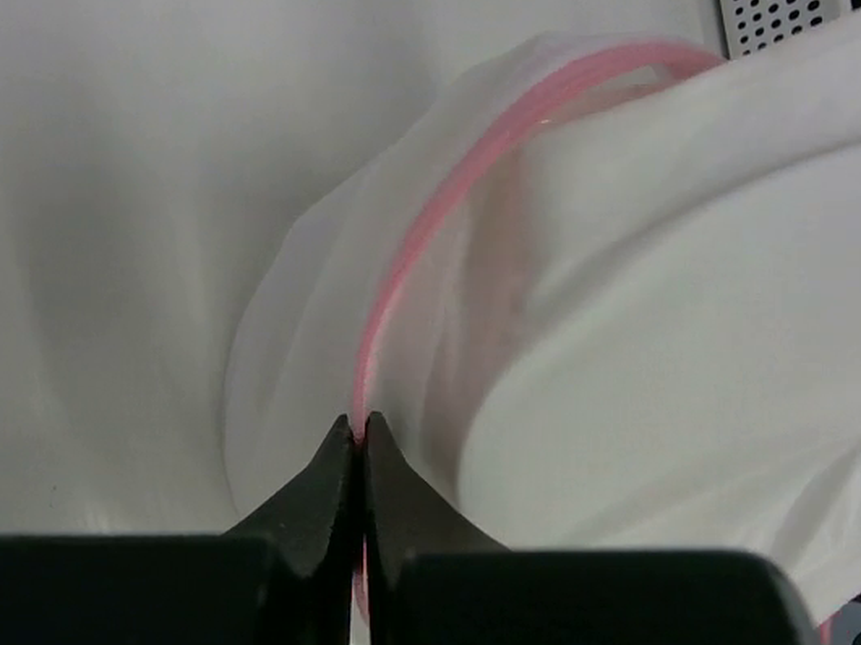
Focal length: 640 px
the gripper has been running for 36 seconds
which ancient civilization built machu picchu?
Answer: machu picchu was built by the inca.
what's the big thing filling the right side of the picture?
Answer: it's a piece of soft, thin white material with some folds in it.
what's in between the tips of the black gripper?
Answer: a thin pink edging strip is between the gripper tips.
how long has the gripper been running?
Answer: it's been running for 36 seconds.
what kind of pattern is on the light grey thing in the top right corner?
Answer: rows of small dark holes
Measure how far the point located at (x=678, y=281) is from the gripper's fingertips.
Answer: Approximately 0.078 metres
